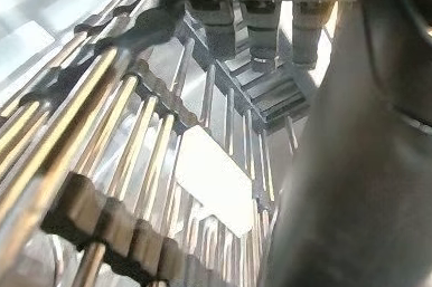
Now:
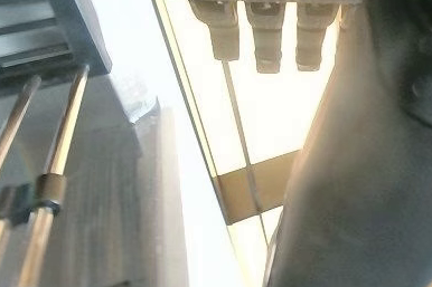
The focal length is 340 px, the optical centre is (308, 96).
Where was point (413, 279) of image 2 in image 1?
on the gripper
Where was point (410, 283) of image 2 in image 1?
on the gripper
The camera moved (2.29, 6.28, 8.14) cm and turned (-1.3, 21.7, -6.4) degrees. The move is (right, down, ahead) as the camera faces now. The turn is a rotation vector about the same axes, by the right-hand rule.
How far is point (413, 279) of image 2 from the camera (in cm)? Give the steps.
In image 1: it moves with the camera, so can't triangulate
Estimated depth ≈ 7.5 cm
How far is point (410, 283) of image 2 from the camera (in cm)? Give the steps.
In image 1: it moves with the camera, so can't triangulate
Estimated depth ≈ 7.5 cm
